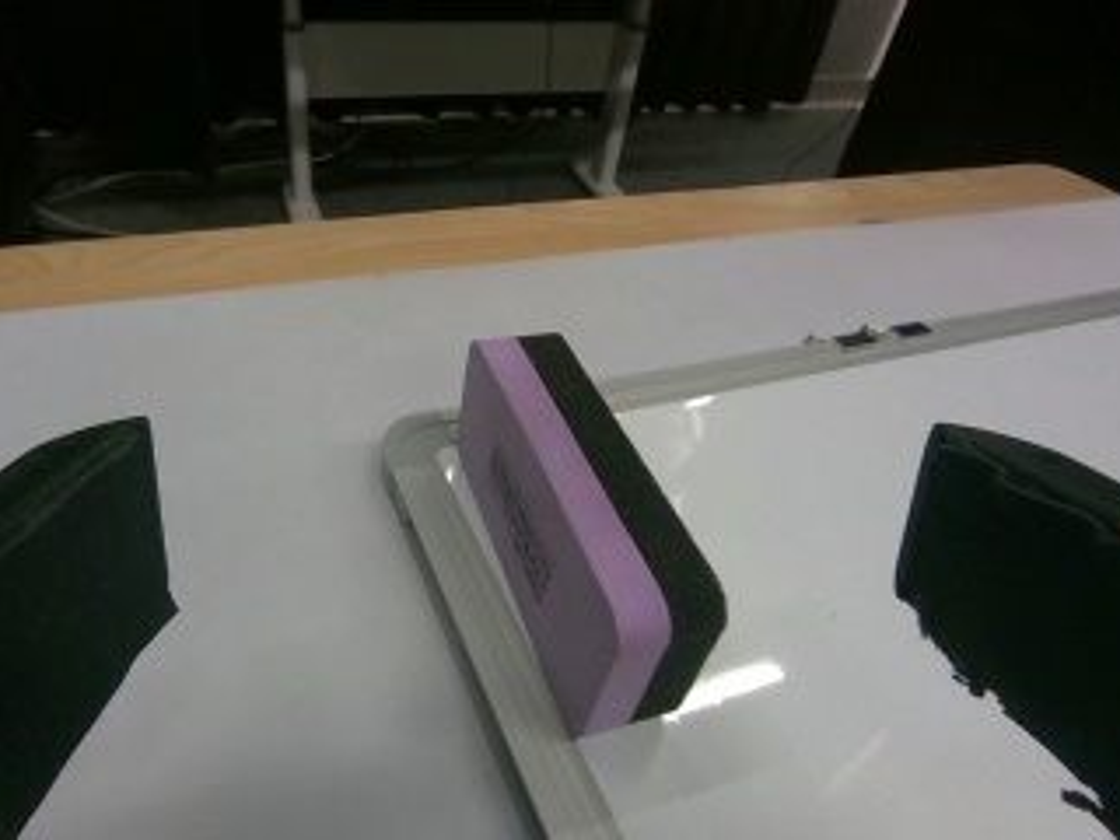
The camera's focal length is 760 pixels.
(1) What's the distance from my viewpoint to the eraser at pixel 621,603?
A: 0.16 m
B: 0.23 m
C: 0.08 m
D: 0.11 m
Solution: A
(2) What length does the eraser at pixel 621,603 have?
A: 0.05 m
B: 0.22 m
C: 0.11 m
Solution: C
